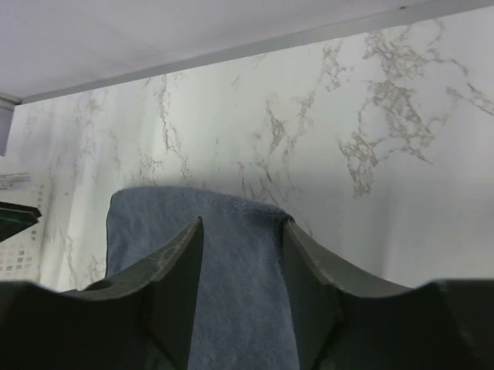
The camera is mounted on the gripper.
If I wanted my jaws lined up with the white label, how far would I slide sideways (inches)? left: 12.2 inches
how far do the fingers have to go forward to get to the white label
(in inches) 7.2 inches
